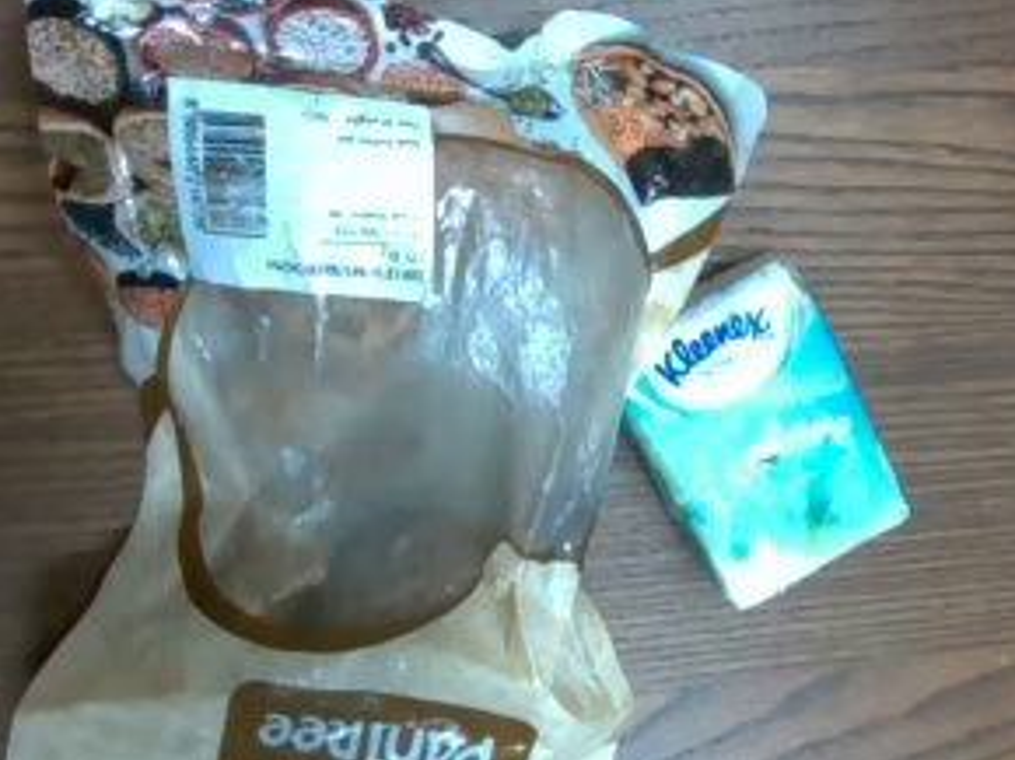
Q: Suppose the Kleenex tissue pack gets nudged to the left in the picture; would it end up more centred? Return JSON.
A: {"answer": "yes"}
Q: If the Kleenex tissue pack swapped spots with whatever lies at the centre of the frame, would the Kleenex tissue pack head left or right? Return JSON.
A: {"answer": "left"}
